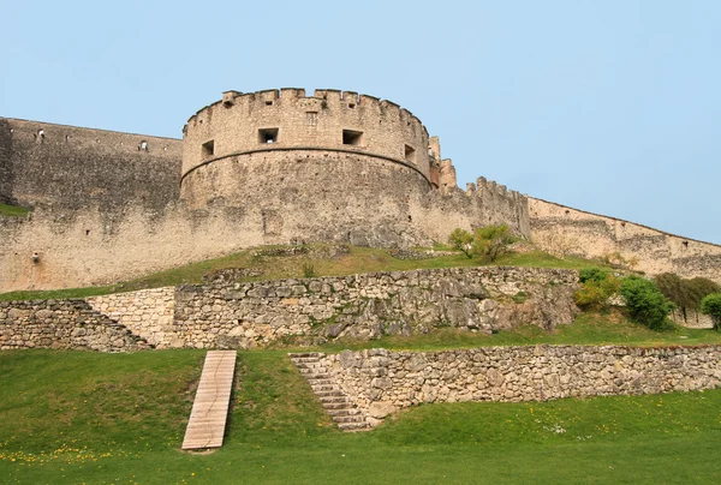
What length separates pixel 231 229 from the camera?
92.7 ft

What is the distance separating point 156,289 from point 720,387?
15334mm

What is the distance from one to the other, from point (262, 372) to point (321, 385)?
1.38m

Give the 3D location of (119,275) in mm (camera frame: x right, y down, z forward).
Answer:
(-9081, 1245, 26812)

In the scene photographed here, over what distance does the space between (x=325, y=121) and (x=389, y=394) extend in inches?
740

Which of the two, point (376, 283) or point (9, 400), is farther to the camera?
point (376, 283)

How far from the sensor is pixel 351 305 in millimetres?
20547

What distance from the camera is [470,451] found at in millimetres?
13297

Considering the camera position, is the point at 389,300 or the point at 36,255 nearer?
the point at 389,300

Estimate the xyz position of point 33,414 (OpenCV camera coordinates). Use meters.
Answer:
(-6.46, 3.40, 14.04)

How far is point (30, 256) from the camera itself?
86.5 ft

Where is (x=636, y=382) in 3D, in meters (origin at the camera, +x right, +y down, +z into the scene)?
(6.80, 3.45, 17.53)

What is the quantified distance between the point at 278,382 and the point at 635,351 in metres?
9.04

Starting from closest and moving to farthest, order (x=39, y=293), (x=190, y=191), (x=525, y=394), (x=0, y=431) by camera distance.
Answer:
(x=0, y=431) → (x=525, y=394) → (x=39, y=293) → (x=190, y=191)

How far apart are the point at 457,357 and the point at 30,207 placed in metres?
27.8

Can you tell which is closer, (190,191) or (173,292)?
(173,292)

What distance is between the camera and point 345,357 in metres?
16.6

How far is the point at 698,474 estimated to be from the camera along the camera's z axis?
11570 mm

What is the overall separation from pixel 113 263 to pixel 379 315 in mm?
11894

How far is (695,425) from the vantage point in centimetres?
1534

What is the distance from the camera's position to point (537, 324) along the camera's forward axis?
2116 cm

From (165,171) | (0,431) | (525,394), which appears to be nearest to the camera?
(0,431)

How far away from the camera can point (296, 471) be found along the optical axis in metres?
11.6
